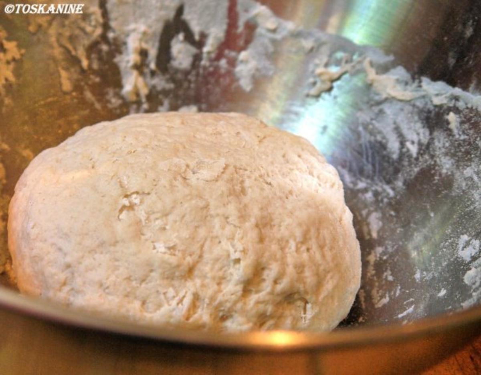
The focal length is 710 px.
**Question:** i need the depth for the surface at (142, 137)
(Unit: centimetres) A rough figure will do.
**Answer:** 31 centimetres.

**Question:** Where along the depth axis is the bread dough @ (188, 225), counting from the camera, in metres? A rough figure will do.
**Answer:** 0.29 metres.

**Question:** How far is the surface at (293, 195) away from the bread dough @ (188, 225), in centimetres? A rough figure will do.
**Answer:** 5 centimetres.

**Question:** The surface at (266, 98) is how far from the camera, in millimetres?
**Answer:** 397 millimetres.

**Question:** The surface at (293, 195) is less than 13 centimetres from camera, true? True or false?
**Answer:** False.

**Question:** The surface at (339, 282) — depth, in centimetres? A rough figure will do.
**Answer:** 30 centimetres.

